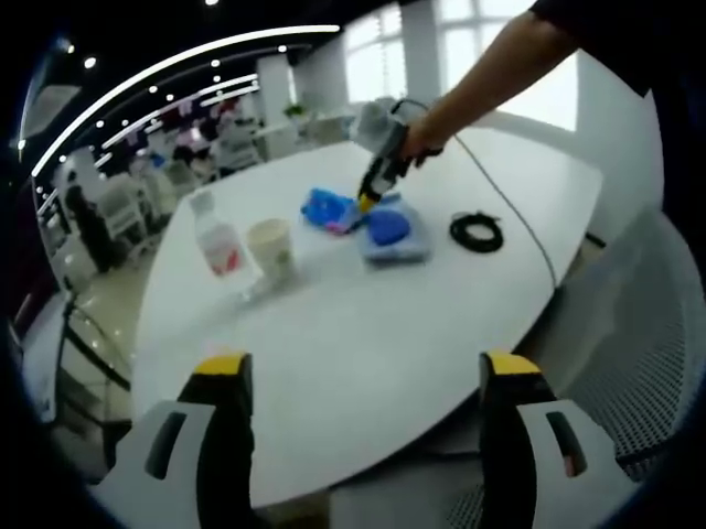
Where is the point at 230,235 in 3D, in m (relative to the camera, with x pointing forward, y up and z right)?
(0.272, 0.031, -0.174)

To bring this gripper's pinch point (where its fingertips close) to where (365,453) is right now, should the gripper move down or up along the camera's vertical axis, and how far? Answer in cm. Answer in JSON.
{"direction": "down", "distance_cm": 12.8}

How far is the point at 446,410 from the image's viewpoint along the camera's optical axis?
0.185 metres

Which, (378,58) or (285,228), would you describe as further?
(378,58)

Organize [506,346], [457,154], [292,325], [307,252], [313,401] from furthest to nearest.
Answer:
[457,154] > [307,252] > [292,325] > [506,346] > [313,401]

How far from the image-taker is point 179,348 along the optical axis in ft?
0.827

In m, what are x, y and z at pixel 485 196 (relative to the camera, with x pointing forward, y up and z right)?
(0.537, 0.162, 0.320)

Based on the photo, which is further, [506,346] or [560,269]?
[560,269]

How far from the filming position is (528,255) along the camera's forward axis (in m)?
0.346

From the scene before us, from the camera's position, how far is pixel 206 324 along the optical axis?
0.953ft

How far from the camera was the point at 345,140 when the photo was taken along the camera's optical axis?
289.5 cm

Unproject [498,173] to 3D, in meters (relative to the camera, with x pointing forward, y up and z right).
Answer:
(0.679, 0.297, 0.469)

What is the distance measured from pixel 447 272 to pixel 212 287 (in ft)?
1.301

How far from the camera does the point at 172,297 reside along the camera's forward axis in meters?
0.341

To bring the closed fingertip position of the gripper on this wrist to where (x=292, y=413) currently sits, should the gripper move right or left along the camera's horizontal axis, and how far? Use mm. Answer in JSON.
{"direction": "left", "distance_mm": 69}

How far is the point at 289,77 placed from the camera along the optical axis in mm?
4197

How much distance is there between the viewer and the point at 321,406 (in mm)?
202

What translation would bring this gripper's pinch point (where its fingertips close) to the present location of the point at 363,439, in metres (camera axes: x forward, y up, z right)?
(0.048, -0.118, 0.003)

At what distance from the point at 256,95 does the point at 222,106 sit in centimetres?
88.3

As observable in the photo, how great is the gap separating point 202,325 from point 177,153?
2229 millimetres

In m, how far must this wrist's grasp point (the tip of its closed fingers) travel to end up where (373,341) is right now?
0.145

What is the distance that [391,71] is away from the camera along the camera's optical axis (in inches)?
109.33

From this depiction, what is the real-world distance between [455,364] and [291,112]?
12.669ft

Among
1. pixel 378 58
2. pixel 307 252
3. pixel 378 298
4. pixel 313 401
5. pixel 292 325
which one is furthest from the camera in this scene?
pixel 378 58

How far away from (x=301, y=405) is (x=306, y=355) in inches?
2.45

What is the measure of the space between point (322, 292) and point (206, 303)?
0.205m

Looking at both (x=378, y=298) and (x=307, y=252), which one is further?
(x=307, y=252)
